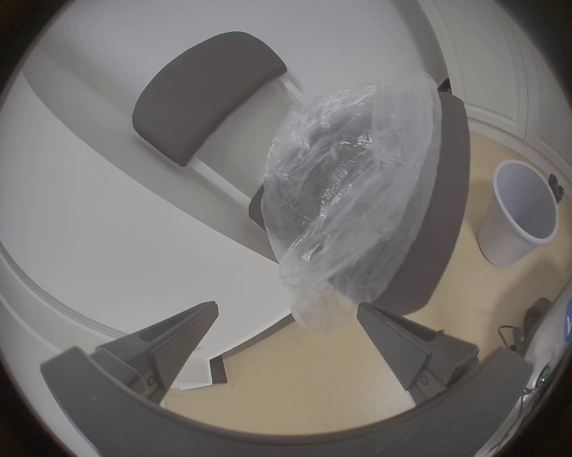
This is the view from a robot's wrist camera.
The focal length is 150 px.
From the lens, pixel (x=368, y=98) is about 19.2cm away.
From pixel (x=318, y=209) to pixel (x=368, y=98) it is 23.2cm.
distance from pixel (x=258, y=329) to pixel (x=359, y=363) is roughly 39.7cm
